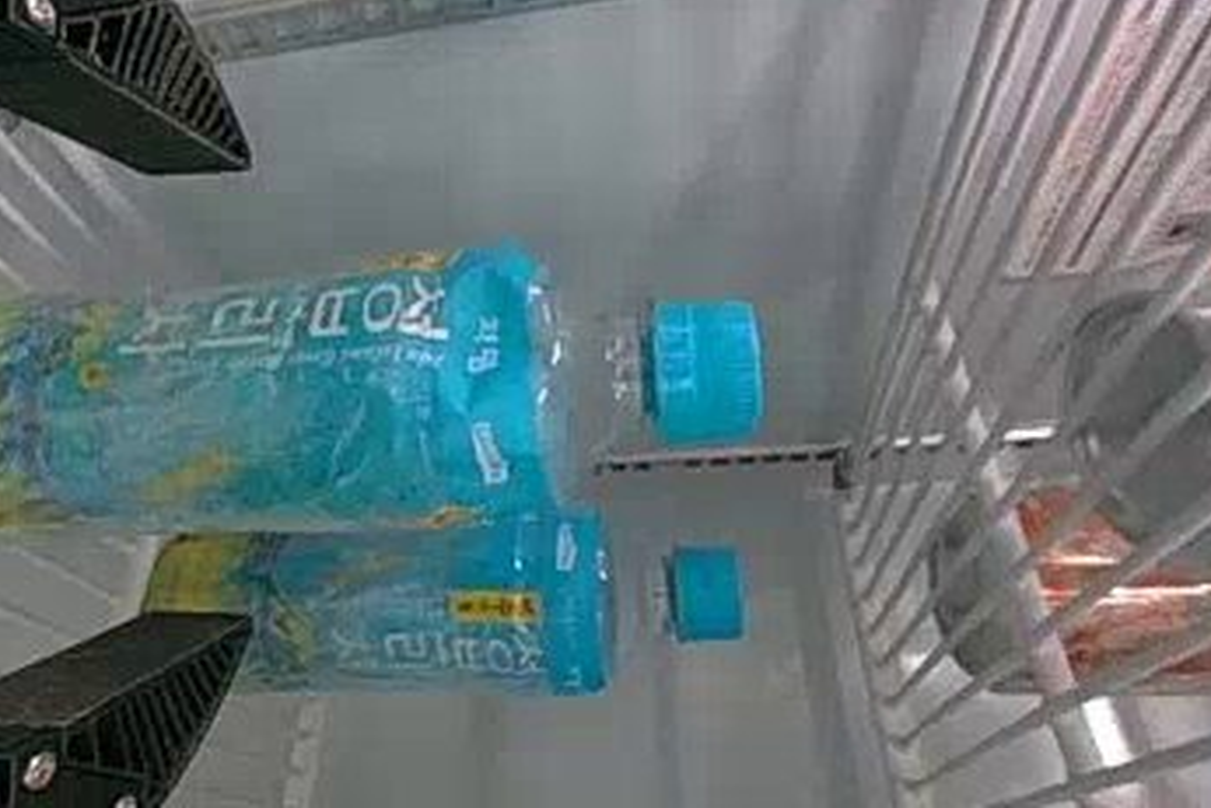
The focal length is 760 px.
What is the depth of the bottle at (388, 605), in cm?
25.7
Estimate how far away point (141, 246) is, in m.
0.282
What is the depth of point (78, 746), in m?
0.111
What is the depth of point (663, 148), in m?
0.253
